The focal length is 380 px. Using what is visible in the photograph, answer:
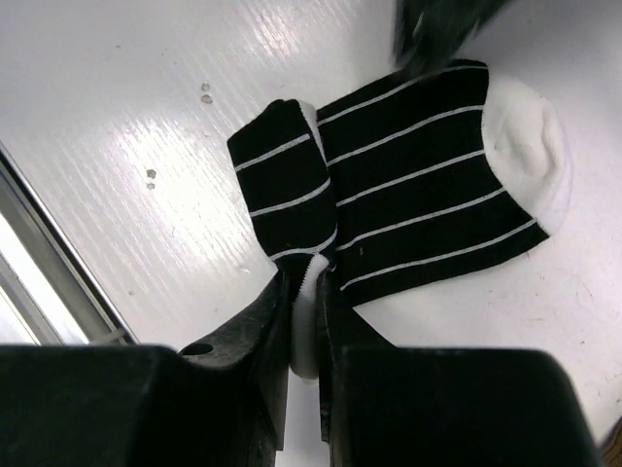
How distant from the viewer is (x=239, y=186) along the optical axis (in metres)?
0.158

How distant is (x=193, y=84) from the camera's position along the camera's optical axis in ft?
0.524

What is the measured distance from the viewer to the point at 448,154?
6.05 inches

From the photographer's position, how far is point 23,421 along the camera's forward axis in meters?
0.030

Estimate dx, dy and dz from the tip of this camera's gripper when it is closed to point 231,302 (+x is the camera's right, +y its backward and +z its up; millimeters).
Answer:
(-31, -12, -11)

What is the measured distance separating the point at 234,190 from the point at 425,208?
0.079 m

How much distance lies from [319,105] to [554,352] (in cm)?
14.5

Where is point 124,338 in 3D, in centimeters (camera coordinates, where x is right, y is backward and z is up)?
(-8.4, -16.4, -4.6)

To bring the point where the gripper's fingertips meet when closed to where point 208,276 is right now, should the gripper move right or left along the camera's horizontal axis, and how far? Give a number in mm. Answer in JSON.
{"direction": "left", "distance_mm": 41}

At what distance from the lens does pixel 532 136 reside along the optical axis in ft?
0.514

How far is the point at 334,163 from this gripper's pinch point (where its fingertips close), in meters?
0.047

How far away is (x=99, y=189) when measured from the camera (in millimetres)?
160

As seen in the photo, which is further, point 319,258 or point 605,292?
point 605,292

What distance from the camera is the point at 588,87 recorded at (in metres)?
0.159

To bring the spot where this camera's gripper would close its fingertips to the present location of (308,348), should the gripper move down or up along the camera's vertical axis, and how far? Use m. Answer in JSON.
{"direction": "down", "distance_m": 0.020}

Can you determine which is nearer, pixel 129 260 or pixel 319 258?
pixel 319 258

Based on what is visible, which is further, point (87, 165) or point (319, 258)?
point (87, 165)

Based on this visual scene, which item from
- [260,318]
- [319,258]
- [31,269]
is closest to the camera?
[260,318]

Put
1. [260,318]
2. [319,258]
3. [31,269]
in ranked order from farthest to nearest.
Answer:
[31,269], [319,258], [260,318]

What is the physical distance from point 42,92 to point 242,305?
0.124 m

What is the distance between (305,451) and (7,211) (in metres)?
0.162

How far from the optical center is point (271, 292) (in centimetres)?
11.6

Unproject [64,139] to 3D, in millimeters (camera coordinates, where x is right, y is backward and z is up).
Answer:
(-108, -160, 39)

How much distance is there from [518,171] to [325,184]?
0.082 metres

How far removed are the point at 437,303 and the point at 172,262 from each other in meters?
0.113

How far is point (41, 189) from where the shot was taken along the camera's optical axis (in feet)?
0.526

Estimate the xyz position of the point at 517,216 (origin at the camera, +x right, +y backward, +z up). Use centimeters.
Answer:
(8.2, -15.6, 0.6)
